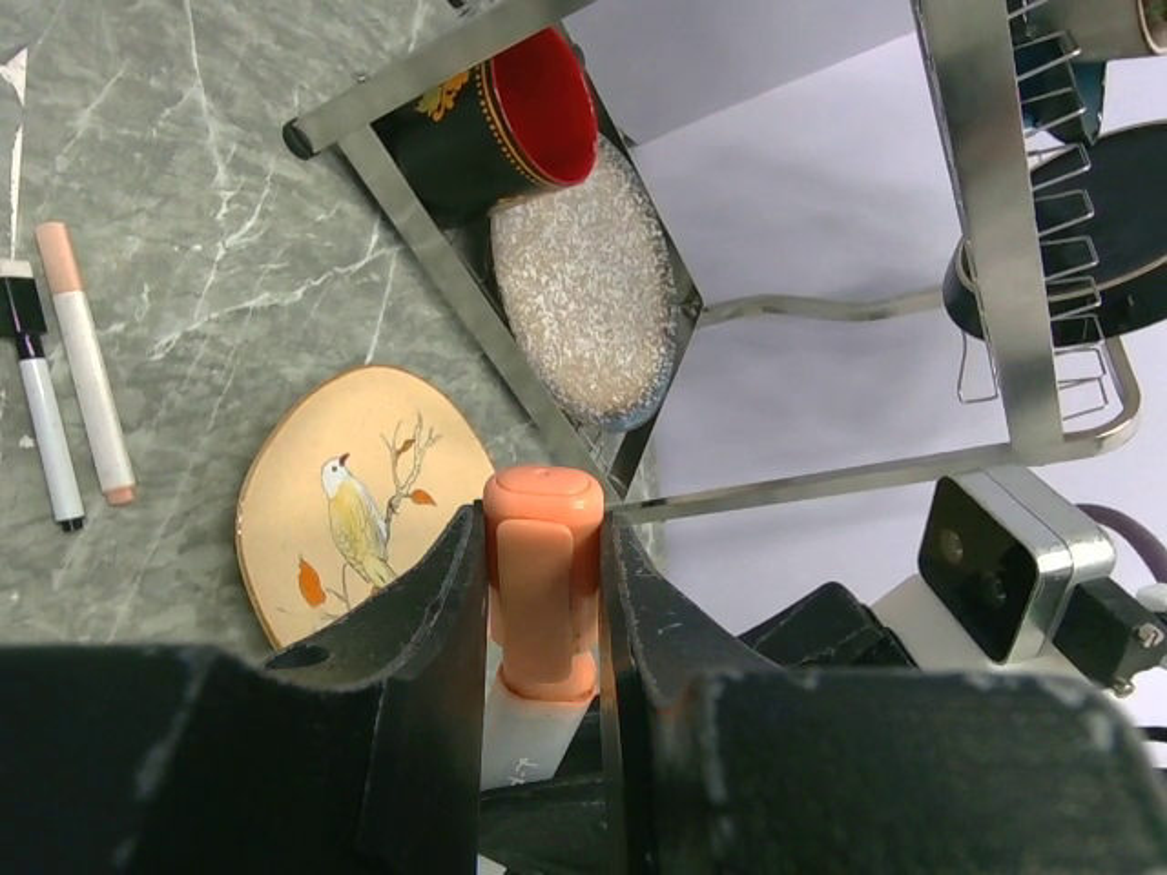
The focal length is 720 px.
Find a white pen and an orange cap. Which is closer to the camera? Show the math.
White pen: pixel (79, 332), depth ≈ 30.3 cm
Orange cap: pixel (544, 511), depth ≈ 13.2 cm
Compare the depths: 13.2 < 30.3
Closer: orange cap
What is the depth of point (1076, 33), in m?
0.359
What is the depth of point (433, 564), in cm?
10.9
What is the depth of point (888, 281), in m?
0.730
